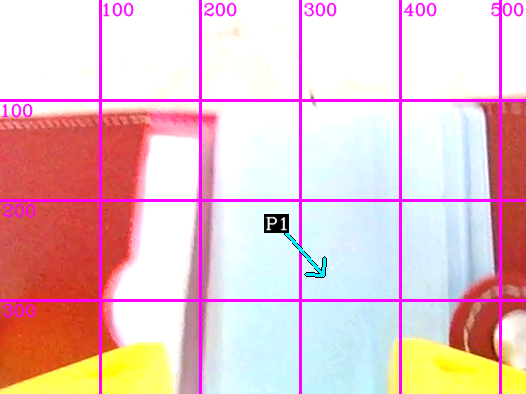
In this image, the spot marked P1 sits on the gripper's right.
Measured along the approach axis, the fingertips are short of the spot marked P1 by 0.040 m.
